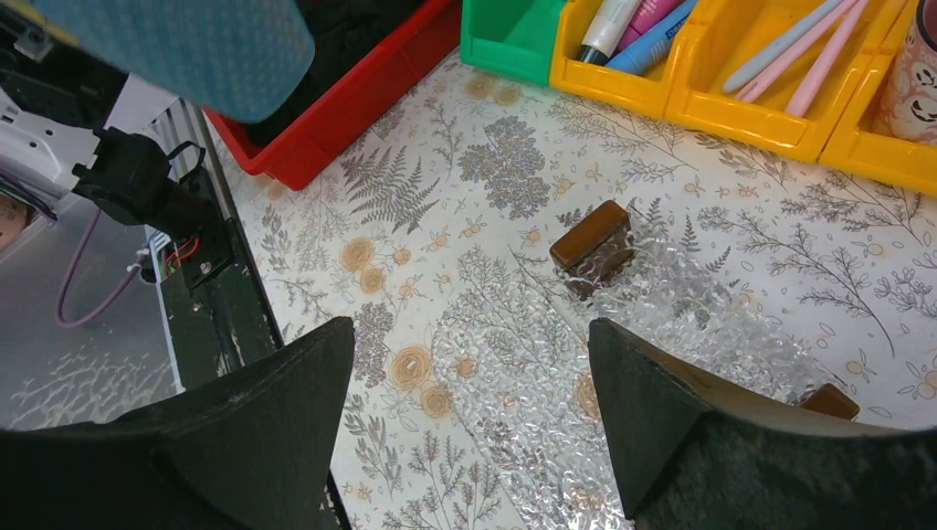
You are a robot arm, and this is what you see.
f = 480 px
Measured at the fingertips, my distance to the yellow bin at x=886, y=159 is 35 cm.
